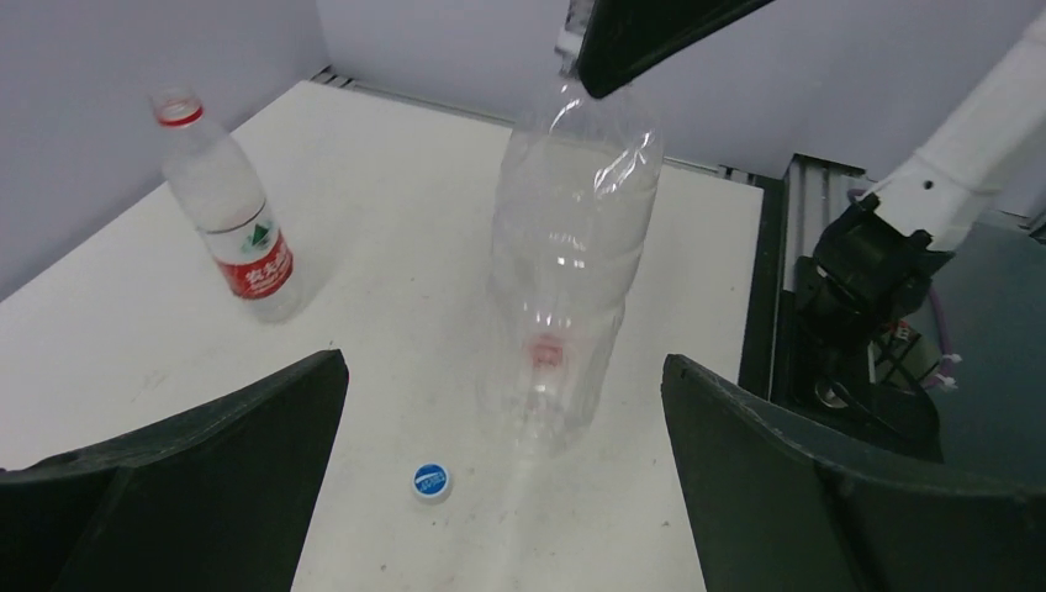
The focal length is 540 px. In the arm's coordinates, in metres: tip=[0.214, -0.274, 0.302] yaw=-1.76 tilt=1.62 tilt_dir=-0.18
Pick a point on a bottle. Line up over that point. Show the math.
Bottle: pixel (574, 236)
Going straight down, the gripper lands: below the image
Offset right in the image ~ 0.026 m
Offset up in the image ~ 0.072 m
Image right, in the arm's axes = (cos(yaw), sin(yaw)) = (cos(-1.76), sin(-1.76)) = (-0.188, -0.982)
Image up, in the arm's axes = (-sin(yaw), cos(yaw)) = (0.982, -0.188)
Move = offset right * image right + offset up * image up = 0.026 * (-0.188, -0.982) + 0.072 * (0.982, -0.188) = (0.066, -0.039) m
New position = tip + move = (0.214, -0.274) + (0.066, -0.039) = (0.280, -0.313) m
Length of the move = sqrt(0.066**2 + (-0.039)**2) = 0.077 m
Already lined up (within 0.02 m)? 0.077 >= 0.02, so no
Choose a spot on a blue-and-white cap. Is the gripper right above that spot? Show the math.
Blue-and-white cap: pixel (429, 482)
Going straight down, the gripper lands: below the image
Offset right in the image ~ -0.055 m
Offset up in the image ~ 0.084 m
Image right, in the arm's axes = (cos(yaw), sin(yaw)) = (cos(-1.76), sin(-1.76)) = (-0.188, -0.982)
Image up, in the arm's axes = (-sin(yaw), cos(yaw)) = (0.982, -0.188)
Move = offset right * image right + offset up * image up = -0.055 * (-0.188, -0.982) + 0.084 * (0.982, -0.188) = (0.093, 0.038) m
New position = tip + move = (0.214, -0.274) + (0.093, 0.038) = (0.307, -0.236) m
Length of the move = sqrt(0.093**2 + 0.038**2) = 0.100 m
Lined up (within 0.02 m)? 0.100 >= 0.02, so no
